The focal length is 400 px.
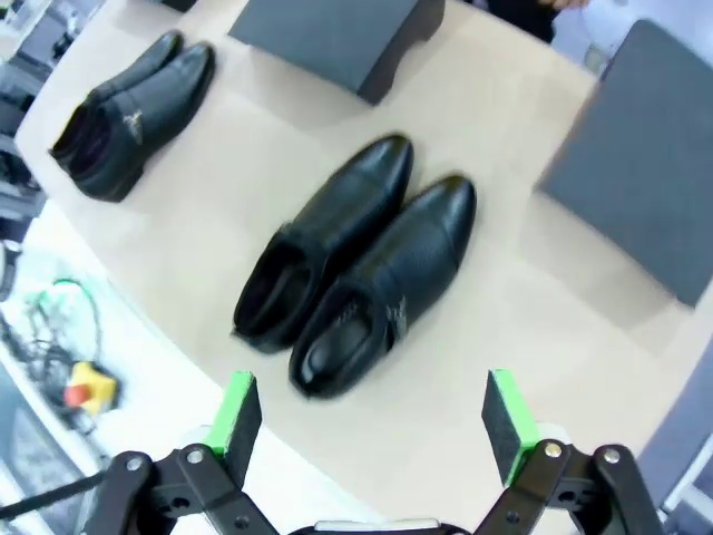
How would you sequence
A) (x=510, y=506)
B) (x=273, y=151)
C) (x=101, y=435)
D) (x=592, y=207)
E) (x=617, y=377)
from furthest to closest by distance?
(x=101, y=435)
(x=273, y=151)
(x=617, y=377)
(x=592, y=207)
(x=510, y=506)

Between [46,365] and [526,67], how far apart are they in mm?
1017

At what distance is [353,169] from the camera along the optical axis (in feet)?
1.332

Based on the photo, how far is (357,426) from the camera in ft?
1.386

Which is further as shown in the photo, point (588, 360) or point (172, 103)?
point (172, 103)

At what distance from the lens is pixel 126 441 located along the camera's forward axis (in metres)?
0.655

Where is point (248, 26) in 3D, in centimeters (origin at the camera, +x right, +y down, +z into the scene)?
(-13.6, -31.2, 42.6)

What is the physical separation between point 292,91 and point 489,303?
0.352 metres

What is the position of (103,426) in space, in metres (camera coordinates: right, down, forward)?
(-0.516, 0.306, 0.665)

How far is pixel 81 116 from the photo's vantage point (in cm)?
44.3

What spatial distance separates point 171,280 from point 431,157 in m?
0.357

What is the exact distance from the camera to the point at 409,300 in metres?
0.361

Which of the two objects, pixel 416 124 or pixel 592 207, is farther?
pixel 416 124

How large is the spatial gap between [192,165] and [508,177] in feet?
1.307

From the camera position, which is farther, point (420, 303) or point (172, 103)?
point (172, 103)

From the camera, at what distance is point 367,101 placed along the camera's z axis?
0.429m

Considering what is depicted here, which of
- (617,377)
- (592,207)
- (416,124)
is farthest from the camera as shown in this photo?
(416,124)

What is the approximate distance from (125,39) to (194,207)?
414 mm

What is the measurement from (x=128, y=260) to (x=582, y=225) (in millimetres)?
580

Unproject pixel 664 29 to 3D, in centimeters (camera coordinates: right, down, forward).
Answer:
(32.2, -25.7, 27.2)

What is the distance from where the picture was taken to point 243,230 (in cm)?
47.1

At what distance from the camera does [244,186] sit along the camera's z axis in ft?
1.563

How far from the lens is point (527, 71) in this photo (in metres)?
0.418
